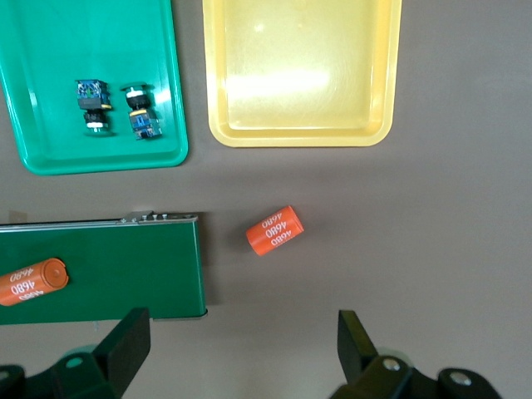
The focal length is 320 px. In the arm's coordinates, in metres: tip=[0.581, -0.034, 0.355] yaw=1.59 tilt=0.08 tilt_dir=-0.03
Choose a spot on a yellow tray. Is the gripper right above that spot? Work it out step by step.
Yellow tray: pixel (302, 70)
Where the gripper would land: (259, 193)
Error right in the image: about 0.064 m
Error up in the image: about 0.185 m
Image right, in the arm's axes = (cos(yaw), sin(yaw)) = (cos(1.59), sin(1.59)) = (-0.019, 1.000)
Image up, in the arm's axes = (-sin(yaw), cos(yaw)) = (-1.000, -0.019)
Move = error right * image right + error up * image up = 0.064 * (-0.019, 1.000) + 0.185 * (-1.000, -0.019) = (-0.186, 0.060) m
New position = tip + move = (0.581, -0.034) + (-0.186, 0.060) = (0.395, 0.026) m
Length of the move = sqrt((-0.186)^2 + 0.060^2) = 0.195 m
Lined up (within 0.02 m)? 0.195 >= 0.02, so no
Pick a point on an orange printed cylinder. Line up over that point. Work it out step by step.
Orange printed cylinder: pixel (43, 278)
Where the gripper would land: (259, 193)
Error right in the image: about -0.303 m
Error up in the image: about -0.101 m
Image right, in the arm's axes = (cos(yaw), sin(yaw)) = (cos(1.59), sin(1.59)) = (-0.019, 1.000)
Image up, in the arm's axes = (-sin(yaw), cos(yaw)) = (-1.000, -0.019)
Move = error right * image right + error up * image up = -0.303 * (-0.019, 1.000) + (-0.101) * (-1.000, -0.019) = (0.107, -0.301) m
New position = tip + move = (0.581, -0.034) + (0.107, -0.301) = (0.688, -0.335) m
Length of the move = sqrt(0.107^2 + (-0.301)^2) = 0.319 m
Lined up before the move (within 0.02 m)? 0.319 >= 0.02, so no
